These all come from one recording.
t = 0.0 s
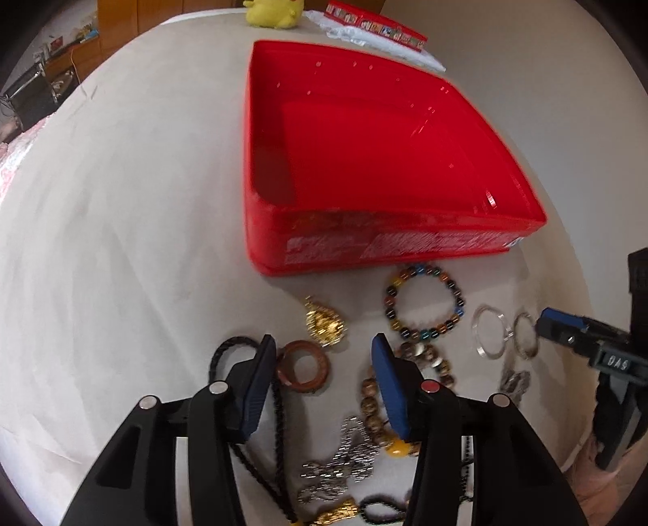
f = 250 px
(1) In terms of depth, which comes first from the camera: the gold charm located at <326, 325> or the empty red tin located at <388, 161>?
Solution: gold charm
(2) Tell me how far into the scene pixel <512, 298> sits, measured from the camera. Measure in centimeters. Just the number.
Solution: 18.5
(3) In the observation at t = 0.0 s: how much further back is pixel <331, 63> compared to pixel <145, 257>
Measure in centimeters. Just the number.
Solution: 7.3
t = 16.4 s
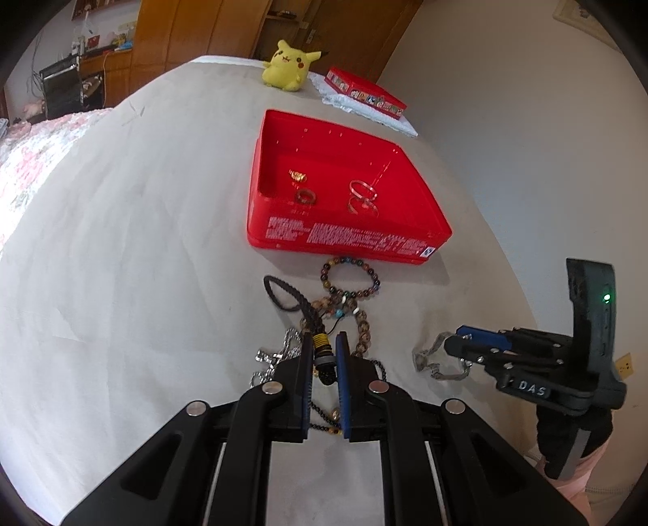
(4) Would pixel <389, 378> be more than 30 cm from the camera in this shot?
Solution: No.
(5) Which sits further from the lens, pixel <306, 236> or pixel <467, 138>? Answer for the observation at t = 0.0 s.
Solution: pixel <467, 138>
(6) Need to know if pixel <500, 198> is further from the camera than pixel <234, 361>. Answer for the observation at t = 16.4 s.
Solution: Yes.
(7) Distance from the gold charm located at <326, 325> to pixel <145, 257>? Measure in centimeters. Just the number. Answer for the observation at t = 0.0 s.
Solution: 11.7
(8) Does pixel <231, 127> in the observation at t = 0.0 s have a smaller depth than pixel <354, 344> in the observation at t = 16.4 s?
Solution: Yes.
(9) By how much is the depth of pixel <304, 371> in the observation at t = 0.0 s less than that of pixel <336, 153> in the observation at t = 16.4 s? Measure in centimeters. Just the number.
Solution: 28.2
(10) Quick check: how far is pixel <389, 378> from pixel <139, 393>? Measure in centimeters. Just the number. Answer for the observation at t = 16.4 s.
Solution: 22.7
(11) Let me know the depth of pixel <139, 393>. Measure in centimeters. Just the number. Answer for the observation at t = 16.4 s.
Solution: 13.8
